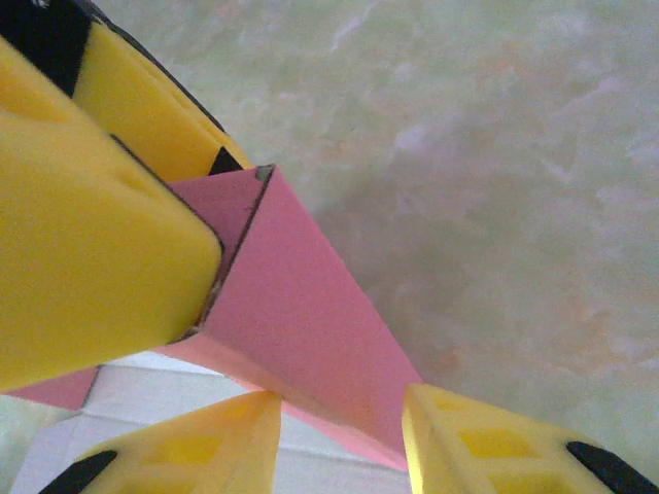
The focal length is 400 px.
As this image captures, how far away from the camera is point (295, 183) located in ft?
0.732

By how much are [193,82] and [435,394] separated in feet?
0.957

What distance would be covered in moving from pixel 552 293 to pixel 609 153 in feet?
0.206

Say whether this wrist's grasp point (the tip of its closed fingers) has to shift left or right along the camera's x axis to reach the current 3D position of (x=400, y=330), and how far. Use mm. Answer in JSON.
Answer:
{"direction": "right", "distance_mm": 27}

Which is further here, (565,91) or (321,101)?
(321,101)

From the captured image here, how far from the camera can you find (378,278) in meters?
0.183

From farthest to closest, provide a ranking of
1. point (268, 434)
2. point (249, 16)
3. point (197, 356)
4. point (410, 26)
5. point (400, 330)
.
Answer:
point (249, 16), point (410, 26), point (400, 330), point (268, 434), point (197, 356)

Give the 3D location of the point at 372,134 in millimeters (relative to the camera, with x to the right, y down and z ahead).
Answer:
(21, -60, 213)

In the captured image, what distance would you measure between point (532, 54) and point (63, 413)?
1.060 feet

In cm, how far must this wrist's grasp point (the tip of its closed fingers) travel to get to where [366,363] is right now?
1.1

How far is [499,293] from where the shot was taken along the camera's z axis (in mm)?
160

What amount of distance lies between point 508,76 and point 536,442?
0.584 feet

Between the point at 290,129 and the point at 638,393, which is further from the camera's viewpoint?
the point at 290,129

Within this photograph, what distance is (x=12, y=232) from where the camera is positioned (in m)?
0.035

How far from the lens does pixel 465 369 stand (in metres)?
0.155

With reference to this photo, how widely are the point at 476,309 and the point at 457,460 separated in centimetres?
11.0

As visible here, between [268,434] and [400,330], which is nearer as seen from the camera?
[268,434]

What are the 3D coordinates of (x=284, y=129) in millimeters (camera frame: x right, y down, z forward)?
(-29, -71, 241)

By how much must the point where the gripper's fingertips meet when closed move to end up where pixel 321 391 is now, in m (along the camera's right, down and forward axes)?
(-0.004, -0.009, -0.015)

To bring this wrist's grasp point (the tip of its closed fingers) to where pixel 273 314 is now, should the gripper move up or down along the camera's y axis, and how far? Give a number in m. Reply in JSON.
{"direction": "up", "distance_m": 0.026}

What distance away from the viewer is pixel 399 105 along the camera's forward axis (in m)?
0.212

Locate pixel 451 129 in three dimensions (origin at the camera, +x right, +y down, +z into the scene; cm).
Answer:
(5.8, -5.8, 19.4)

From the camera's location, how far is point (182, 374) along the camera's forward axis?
210mm

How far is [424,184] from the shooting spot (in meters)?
0.190

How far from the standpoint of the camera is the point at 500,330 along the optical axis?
0.155 meters

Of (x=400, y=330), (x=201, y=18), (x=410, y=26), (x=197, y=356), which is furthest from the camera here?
(x=201, y=18)

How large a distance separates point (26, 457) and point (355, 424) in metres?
0.248
